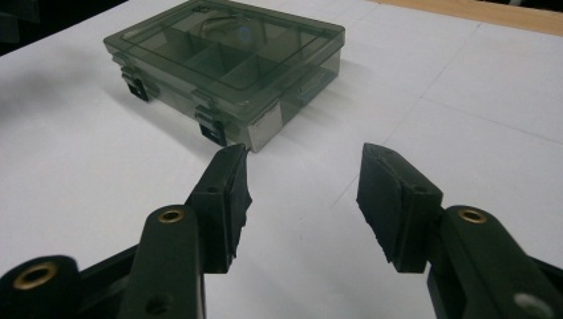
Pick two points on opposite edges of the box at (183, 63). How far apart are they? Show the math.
Actual size: about 20.8 cm
Opposite edges: (105, 46), (316, 93)
Size in pixels = sqrt((316 - 105)^2 + (93 - 46)^2) = 216 px
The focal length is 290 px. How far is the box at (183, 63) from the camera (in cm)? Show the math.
Depth = focal length * actual size / size in pixels = 290 * 20.8 / 216 = 27.9 cm
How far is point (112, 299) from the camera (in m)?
0.060
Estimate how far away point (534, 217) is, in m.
0.171
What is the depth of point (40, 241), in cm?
20.2
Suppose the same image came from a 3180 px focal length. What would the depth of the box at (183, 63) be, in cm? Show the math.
Depth = focal length * actual size / size in pixels = 3180 * 20.8 / 216 = 306.2 cm
